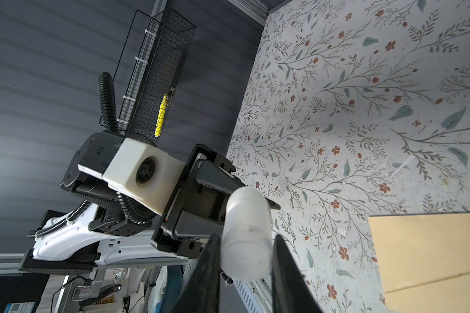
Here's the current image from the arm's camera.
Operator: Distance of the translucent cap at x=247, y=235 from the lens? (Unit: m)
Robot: 0.082 meters
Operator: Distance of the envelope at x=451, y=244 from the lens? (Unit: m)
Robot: 0.233 meters
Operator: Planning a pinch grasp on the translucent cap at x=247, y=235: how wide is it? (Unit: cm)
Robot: 2.2 centimeters
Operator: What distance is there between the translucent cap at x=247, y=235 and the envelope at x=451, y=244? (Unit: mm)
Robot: 297 millimeters
